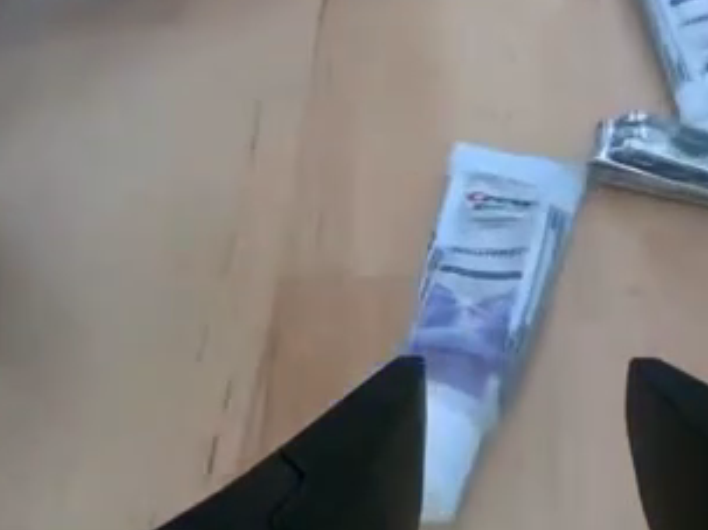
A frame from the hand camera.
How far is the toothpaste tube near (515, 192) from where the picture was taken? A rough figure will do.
20 centimeters
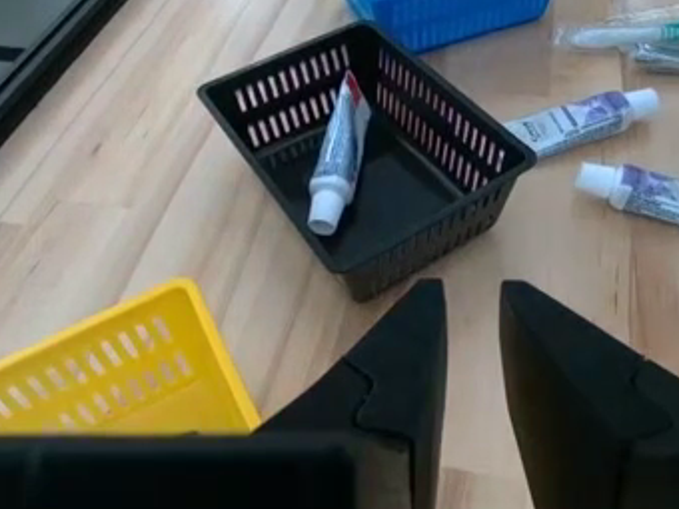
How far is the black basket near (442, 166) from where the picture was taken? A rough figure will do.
37 centimeters
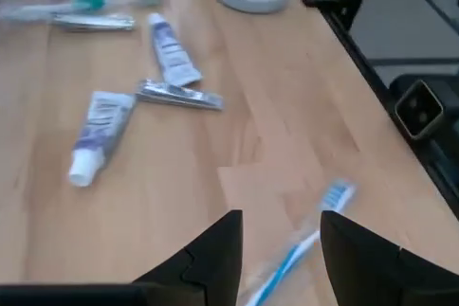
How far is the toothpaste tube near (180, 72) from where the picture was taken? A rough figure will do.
30 centimeters
